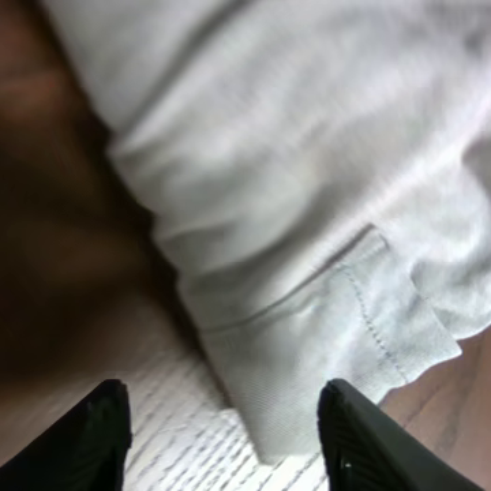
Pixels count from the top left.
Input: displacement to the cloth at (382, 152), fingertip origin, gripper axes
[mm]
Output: 40 mm right, 44 mm up, 41 mm forward
